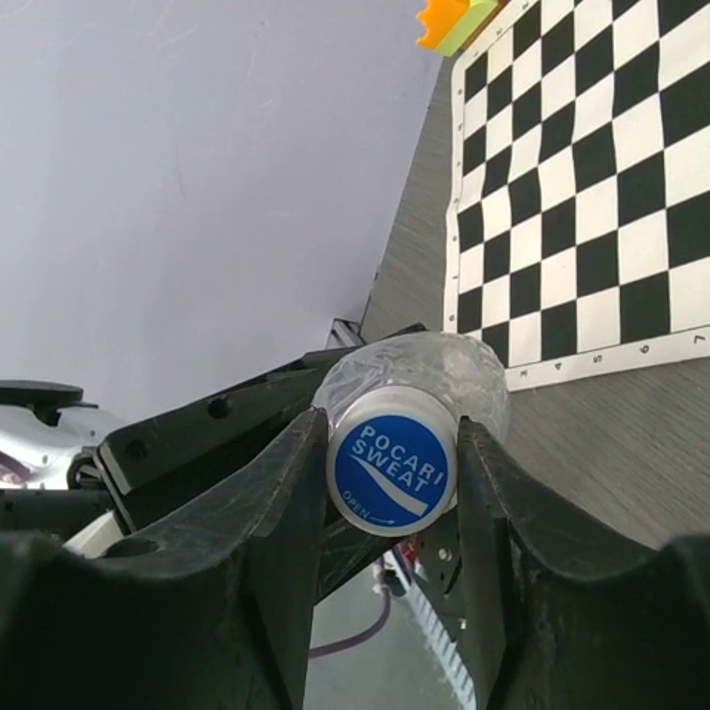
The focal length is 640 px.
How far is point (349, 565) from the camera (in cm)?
23.5
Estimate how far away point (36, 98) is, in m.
0.614
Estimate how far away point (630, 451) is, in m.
0.366
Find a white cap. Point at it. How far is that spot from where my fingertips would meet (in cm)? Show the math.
Where the fingertips would meet: pixel (391, 429), depth ≈ 14.9 cm
White cap: pixel (394, 437), depth ≈ 14.1 cm
Forward = object depth - fingertip depth = 14.1 - 14.9 = -0.8 cm
Right of the fingertips ≈ 0.1 cm
Down from the fingertips ≈ 0.1 cm
Total distance = √(forward² + right² + down²) = √((-0.8)² + 0.1² + 0.1²) = 0.8 cm
